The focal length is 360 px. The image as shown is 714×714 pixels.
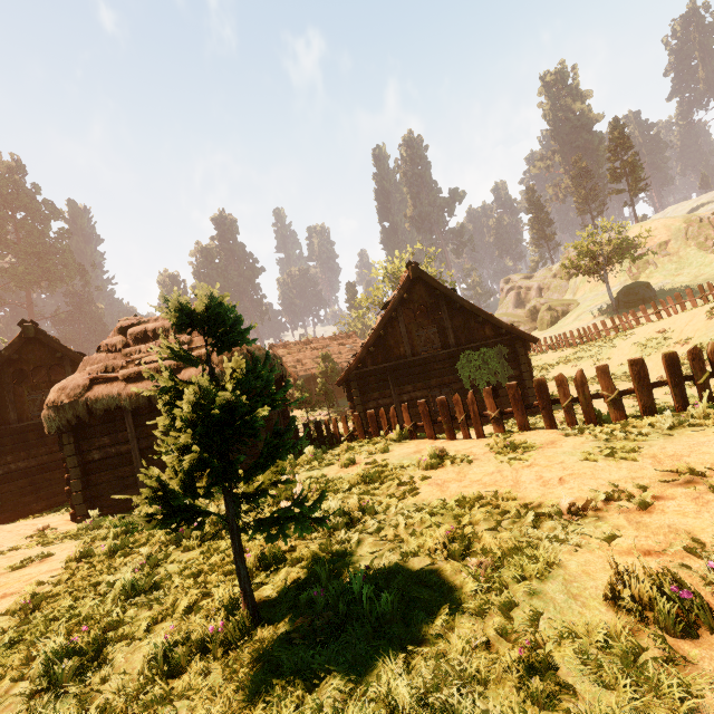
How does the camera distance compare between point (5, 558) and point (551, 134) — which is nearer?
point (5, 558)

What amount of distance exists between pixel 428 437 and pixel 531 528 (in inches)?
231

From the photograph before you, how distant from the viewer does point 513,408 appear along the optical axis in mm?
8828

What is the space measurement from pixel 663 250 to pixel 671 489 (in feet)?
190

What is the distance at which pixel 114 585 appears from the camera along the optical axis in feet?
17.4

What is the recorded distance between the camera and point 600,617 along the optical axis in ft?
9.52

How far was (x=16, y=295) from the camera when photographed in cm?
7762

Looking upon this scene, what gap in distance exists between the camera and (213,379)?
3.88 m

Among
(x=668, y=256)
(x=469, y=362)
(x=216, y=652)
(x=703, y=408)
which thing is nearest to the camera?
(x=216, y=652)

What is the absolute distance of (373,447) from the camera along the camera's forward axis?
33.5 ft

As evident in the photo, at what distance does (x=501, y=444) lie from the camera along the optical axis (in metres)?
7.37

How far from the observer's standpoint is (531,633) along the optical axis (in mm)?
2857

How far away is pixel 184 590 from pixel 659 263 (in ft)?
200

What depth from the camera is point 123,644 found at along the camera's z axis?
3.88 meters

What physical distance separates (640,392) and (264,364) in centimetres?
805

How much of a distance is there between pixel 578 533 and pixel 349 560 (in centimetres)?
271

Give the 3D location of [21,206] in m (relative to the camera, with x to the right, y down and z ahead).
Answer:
(-59.81, -26.77, 63.69)

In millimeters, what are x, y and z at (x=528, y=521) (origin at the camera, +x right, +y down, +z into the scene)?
(2115, 2033, 4410)

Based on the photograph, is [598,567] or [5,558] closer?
[598,567]

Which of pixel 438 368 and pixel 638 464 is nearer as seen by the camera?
pixel 638 464

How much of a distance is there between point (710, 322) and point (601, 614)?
20.7 metres

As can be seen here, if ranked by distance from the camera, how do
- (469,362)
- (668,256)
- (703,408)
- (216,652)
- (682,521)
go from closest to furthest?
(216,652) < (682,521) < (703,408) < (469,362) < (668,256)

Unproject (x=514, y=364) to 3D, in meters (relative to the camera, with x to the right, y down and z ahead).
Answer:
(7.21, 0.33, 16.30)
